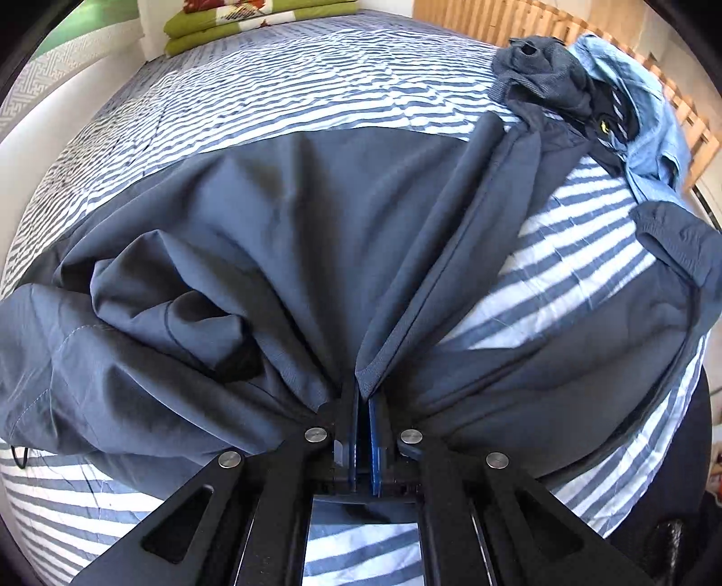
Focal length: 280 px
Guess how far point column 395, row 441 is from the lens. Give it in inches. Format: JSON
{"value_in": 3.2}
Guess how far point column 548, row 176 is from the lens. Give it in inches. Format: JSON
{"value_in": 7.8}
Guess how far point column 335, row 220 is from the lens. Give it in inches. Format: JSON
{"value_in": 6.6}
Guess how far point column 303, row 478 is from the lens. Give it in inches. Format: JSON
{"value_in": 2.4}
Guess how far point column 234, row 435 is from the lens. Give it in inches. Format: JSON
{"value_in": 4.2}
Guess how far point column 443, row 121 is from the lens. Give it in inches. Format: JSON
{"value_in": 9.0}
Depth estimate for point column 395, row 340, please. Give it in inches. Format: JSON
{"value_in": 4.9}
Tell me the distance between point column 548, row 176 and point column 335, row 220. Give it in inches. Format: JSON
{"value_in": 8.1}
